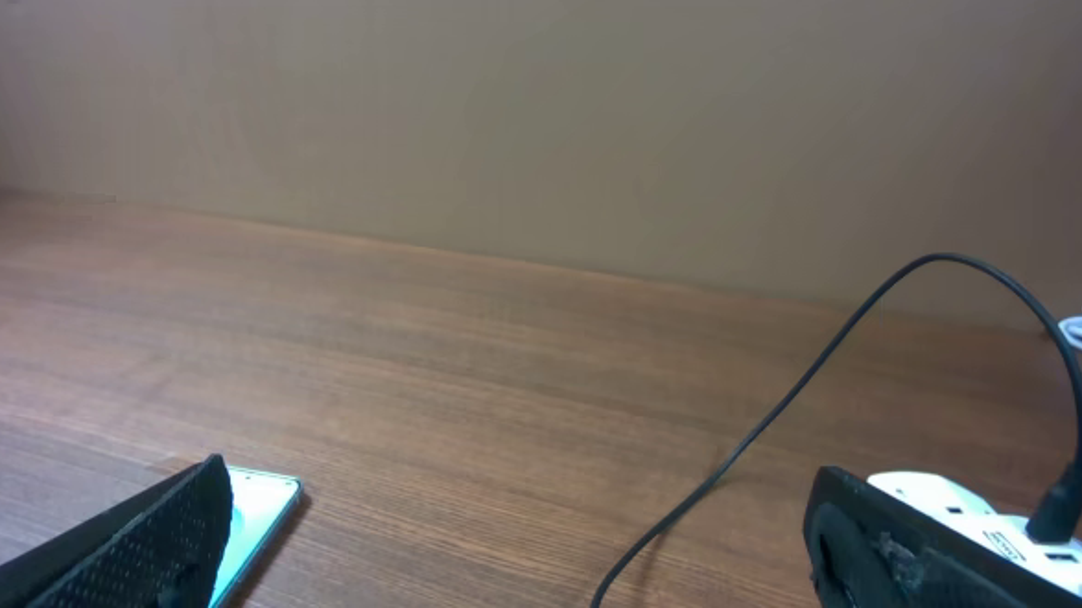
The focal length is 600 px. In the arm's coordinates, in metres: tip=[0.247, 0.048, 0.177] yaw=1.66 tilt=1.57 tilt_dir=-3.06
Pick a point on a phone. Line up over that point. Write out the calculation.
Phone: at (264, 491)
Spot straight below the gripper: below the image
Error right in the image ≈ -0.136 m
Error up in the image ≈ 0.180 m
Image right, in the arm's axes = (cos(yaw), sin(yaw)) = (cos(1.66), sin(1.66)) = (-0.089, 0.996)
Image up, in the arm's axes = (-sin(yaw), cos(yaw)) = (-0.996, -0.089)
Move = error right * image right + error up * image up = -0.136 * (-0.089, 0.996) + 0.180 * (-0.996, -0.089) = (-0.167, -0.151) m
New position = tip + move = (0.247, 0.048) + (-0.167, -0.151) = (0.080, -0.103) m
Length of the move = sqrt((-0.167)^2 + (-0.151)^2) = 0.225 m
Lined up already (within 0.02 m)? 0.225 >= 0.02, so no
